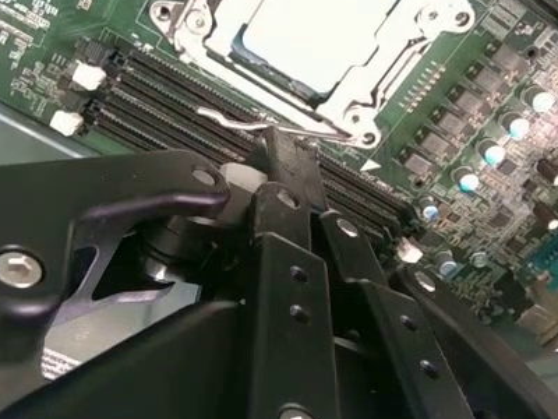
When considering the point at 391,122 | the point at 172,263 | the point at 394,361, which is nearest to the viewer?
the point at 394,361

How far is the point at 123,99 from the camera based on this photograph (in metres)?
0.210

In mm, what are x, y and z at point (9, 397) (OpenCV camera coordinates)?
(-33, 23, 66)

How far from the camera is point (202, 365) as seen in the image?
0.078m

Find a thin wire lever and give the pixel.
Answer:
(249, 126)

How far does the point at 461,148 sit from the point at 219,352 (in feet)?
0.598

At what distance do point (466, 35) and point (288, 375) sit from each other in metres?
0.178

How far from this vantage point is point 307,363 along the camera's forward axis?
0.077 meters

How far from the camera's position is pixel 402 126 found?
0.229m

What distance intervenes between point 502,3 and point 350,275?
5.78 inches

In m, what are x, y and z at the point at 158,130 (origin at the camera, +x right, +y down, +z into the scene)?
(-0.048, -0.032, 0.218)

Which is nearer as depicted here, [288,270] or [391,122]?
[288,270]

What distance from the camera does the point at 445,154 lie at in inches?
9.31

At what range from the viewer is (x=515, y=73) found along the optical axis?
0.723 ft

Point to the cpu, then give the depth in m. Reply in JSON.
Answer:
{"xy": [318, 14], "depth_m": 0.194}

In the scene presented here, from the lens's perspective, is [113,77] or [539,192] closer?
[113,77]

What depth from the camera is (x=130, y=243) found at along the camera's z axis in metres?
0.110

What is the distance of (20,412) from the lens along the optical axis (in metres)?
0.060

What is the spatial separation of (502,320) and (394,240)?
77 mm
